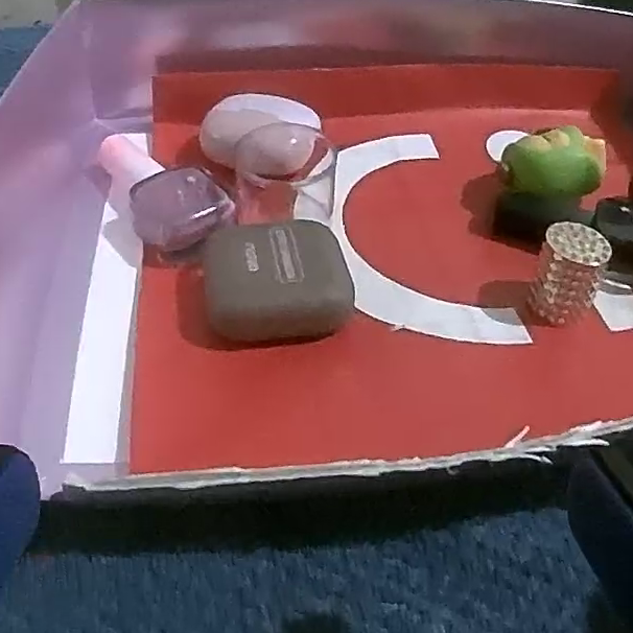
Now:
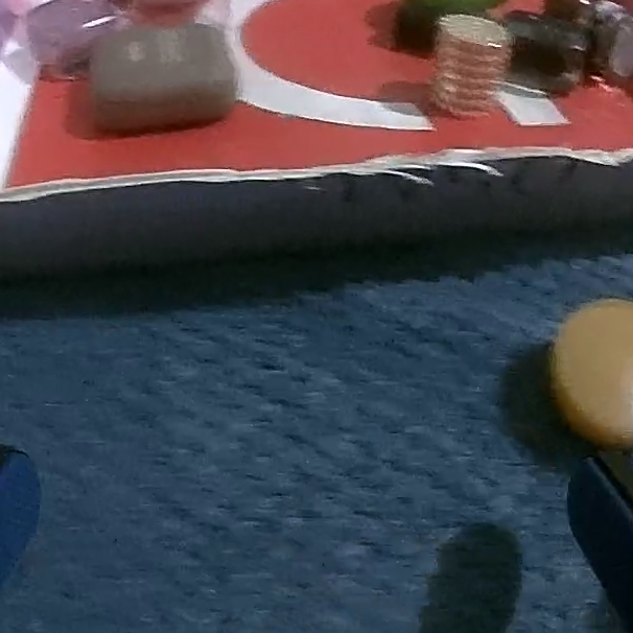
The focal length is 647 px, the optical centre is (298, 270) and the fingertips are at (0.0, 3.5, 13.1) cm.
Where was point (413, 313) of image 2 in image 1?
[517, 548]
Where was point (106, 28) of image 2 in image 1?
[215, 218]
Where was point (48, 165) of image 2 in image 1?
[169, 378]
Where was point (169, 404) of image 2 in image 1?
out of view
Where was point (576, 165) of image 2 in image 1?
out of view
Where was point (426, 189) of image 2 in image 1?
[546, 462]
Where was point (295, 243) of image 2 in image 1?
[417, 489]
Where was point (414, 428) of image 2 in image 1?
out of view
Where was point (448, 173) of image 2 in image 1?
[567, 450]
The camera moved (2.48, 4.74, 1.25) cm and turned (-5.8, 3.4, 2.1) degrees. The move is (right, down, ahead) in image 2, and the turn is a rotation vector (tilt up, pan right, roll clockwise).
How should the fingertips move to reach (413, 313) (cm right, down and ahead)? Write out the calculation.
In image 1: (517, 548)
Lens distortion: too large to triangulate
Depth ≈ 15.9 cm
Right of the camera = (x − centre x) × depth / focal length = (413 − 298) × 15.9 / 647 = 2.8 cm
Down from the camera = (y − centre y) × depth / focal length = (313 − 270) × 15.9 / 647 = 1.1 cm
Offset = (right, down, depth) − fingertips = (2.8, 1.1, 15.9) − (0.0, 3.5, 13.1) = (2.8, -2.4, 2.8) cm
Between the fingers? no
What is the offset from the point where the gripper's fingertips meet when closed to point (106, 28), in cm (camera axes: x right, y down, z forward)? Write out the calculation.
In image 1: (215, 218)
Lens distortion: too large to triangulate
Depth ≈ 22.1 cm
Right of the camera ≈ -7.2 cm
Down from the camera ≈ -9.0 cm
Offset = (right, down, depth) − fingertips = (-7.2, -9.0, 22.1) − (0.0, 3.5, 13.1) = (-7.2, -12.5, 9.0) cm
Between the fingers? no
